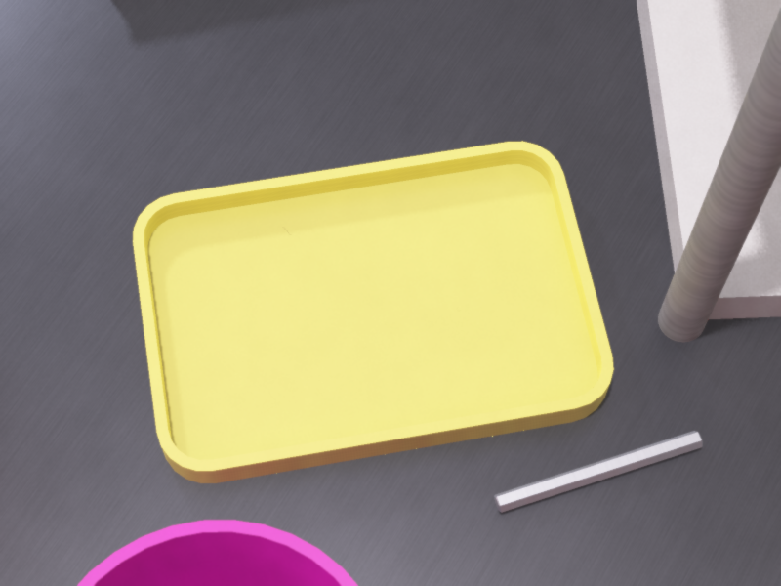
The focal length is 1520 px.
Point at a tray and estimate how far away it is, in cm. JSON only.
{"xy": [367, 312], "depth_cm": 47.7}
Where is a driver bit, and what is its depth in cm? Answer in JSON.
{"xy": [597, 471], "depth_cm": 45.3}
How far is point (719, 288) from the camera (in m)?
0.445
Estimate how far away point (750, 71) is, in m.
0.501
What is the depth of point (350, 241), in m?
0.488
